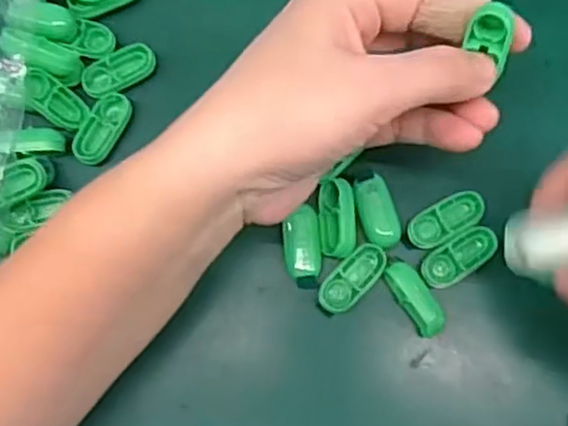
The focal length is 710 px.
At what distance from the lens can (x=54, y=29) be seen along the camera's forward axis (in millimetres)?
311

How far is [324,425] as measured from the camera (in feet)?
1.130

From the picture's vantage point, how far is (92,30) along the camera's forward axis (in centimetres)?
32.4

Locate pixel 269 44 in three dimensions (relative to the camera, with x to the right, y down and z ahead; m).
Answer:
(-0.005, -0.056, 0.238)

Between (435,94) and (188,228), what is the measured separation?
9.2 cm

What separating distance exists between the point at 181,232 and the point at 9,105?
0.373 ft

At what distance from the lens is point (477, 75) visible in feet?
0.812

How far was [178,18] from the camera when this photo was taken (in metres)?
0.335

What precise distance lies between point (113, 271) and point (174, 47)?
0.466 feet

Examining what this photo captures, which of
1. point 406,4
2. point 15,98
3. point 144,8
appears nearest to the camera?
point 406,4

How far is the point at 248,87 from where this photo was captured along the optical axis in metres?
0.231

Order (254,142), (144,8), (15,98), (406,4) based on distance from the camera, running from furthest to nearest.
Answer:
1. (144,8)
2. (15,98)
3. (406,4)
4. (254,142)

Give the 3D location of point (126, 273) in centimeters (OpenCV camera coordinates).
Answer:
(-5.1, 1.9, 22.8)

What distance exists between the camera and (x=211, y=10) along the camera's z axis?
13.26 inches

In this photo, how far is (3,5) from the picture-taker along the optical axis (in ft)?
1.005

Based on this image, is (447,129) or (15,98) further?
(15,98)

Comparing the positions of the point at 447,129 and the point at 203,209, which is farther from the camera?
the point at 447,129

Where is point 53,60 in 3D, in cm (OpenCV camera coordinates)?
(-10.0, -6.6, 30.8)

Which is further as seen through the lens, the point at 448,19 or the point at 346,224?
the point at 346,224

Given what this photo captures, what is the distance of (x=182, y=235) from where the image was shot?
23.4 centimetres

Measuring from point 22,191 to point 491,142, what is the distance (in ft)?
0.701

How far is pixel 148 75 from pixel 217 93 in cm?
10.0

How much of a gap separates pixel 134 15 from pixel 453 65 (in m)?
0.163
